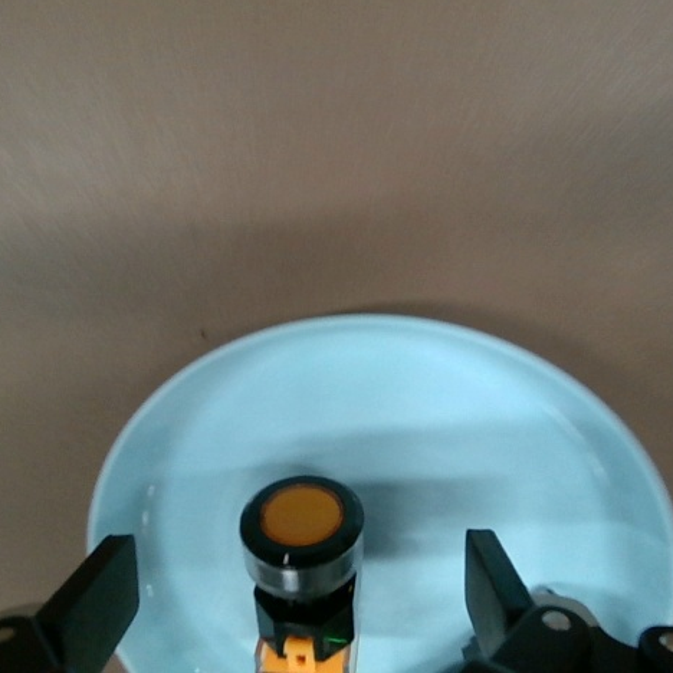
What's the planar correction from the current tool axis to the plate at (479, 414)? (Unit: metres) It's 0.054 metres right and 0.036 metres up in the gripper's frame.
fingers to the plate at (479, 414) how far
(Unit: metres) About 0.066 metres from the plate at (479, 414).
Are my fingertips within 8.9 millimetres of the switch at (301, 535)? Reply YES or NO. NO
